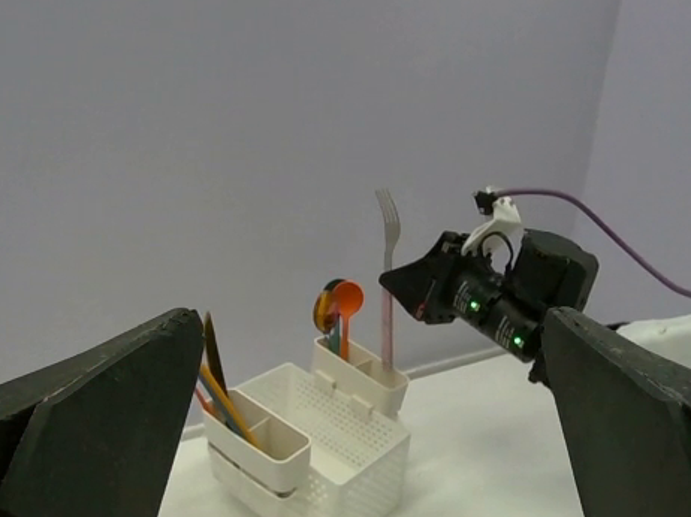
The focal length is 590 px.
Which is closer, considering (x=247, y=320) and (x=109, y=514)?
(x=109, y=514)

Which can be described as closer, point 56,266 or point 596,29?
point 56,266

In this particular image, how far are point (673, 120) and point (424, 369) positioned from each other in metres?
0.545

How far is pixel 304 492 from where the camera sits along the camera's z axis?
566mm

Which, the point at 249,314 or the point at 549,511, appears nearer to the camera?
the point at 549,511

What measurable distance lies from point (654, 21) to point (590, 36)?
9.4cm

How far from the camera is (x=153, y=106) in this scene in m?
0.619

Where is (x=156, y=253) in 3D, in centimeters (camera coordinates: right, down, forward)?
(-21.3, -0.6, 68.0)

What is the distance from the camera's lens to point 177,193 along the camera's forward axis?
0.665 meters

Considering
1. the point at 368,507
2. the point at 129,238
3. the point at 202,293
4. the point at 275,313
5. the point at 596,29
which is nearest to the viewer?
the point at 368,507

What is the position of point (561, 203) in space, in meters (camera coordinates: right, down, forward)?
(0.376, -0.095, 0.988)

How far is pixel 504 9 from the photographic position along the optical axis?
30.78 inches

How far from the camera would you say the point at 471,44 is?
0.777 m

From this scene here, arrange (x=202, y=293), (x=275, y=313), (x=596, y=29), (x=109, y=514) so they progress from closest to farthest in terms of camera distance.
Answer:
(x=109, y=514), (x=202, y=293), (x=275, y=313), (x=596, y=29)

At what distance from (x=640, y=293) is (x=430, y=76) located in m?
0.508

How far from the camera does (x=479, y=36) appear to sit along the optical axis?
778 mm

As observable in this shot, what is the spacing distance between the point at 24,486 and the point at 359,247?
0.732 metres

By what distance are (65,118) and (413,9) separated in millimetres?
416

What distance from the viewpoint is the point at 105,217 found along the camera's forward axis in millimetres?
638

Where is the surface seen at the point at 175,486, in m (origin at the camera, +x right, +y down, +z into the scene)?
(-0.190, 0.256, 0.673)

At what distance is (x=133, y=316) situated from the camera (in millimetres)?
696

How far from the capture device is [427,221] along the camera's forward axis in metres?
0.857

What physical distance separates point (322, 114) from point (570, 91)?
437mm
